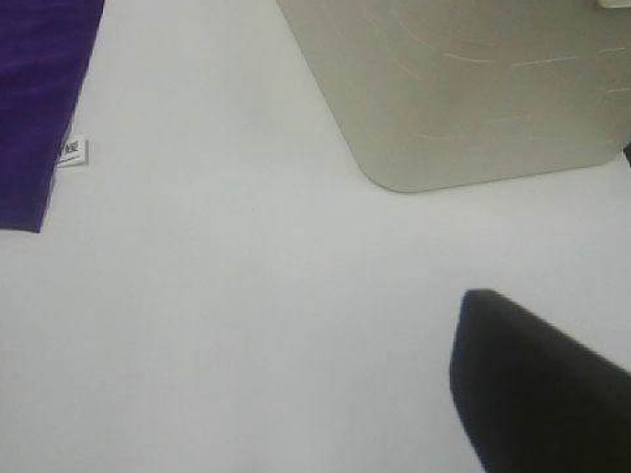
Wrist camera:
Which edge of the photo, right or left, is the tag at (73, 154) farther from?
right
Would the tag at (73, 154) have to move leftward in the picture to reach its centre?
no
